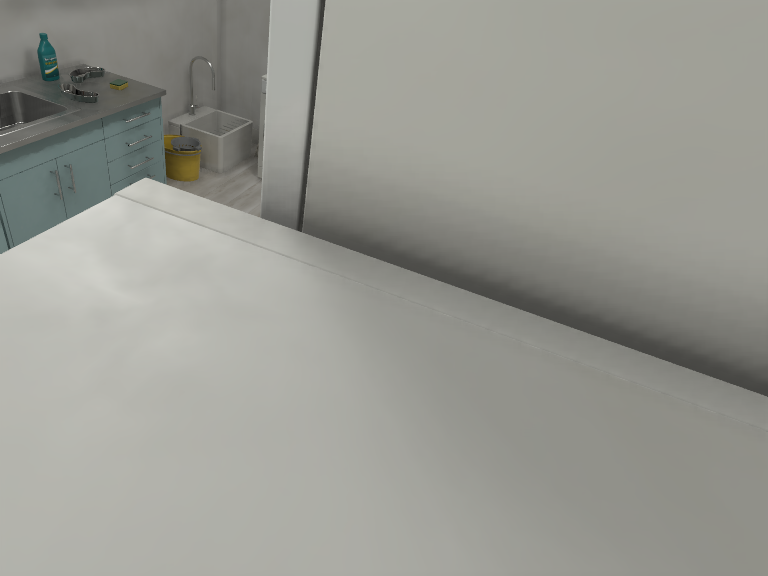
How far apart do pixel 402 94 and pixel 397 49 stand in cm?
1.4

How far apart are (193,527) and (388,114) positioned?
141 mm

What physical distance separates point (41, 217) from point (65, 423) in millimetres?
3276

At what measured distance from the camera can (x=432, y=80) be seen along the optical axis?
0.180 meters

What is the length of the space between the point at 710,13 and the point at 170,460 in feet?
0.579

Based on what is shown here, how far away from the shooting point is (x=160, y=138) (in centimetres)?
355.7

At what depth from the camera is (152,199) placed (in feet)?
0.671

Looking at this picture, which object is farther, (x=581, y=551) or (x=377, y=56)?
(x=377, y=56)

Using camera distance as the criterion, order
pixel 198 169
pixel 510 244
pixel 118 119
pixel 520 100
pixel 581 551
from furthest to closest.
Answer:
pixel 198 169 → pixel 118 119 → pixel 510 244 → pixel 520 100 → pixel 581 551

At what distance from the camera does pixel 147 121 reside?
3.388 meters

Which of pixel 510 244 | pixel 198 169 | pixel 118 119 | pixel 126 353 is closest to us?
pixel 126 353

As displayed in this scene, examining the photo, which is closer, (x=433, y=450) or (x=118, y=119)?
(x=433, y=450)

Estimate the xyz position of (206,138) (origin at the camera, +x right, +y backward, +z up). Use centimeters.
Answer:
(-143.4, -442.5, 120.8)

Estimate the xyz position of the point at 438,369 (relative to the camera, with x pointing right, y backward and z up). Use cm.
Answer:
(1.6, -15.9, -2.4)

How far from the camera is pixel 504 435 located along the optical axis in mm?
143

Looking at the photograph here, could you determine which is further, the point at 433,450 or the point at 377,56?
the point at 377,56

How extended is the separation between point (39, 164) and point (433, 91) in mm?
3161

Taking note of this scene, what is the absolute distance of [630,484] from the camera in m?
0.138

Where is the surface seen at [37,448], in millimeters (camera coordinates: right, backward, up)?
(-74, -118, -34)

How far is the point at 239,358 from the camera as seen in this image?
149 mm

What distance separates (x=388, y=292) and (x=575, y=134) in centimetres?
7.8

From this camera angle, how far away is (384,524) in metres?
0.118

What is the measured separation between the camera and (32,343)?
0.140m
